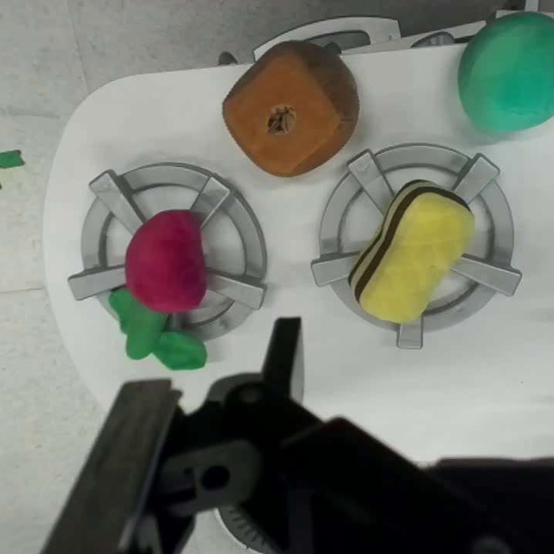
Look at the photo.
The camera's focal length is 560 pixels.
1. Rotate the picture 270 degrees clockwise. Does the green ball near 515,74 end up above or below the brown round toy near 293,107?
above
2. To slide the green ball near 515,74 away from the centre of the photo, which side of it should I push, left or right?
left
